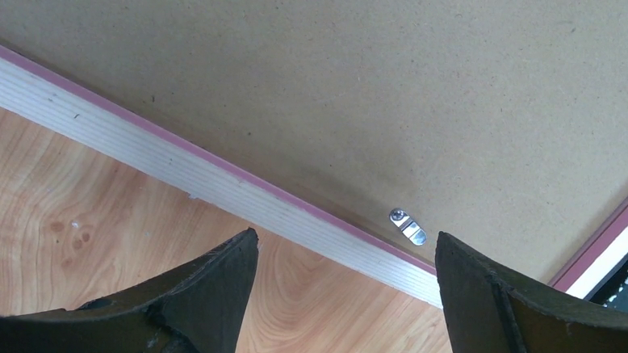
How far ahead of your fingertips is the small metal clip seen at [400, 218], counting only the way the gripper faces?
2.3 centimetres in the pointing direction.
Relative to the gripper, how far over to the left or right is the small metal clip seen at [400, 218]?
2.8 centimetres to the right, approximately.
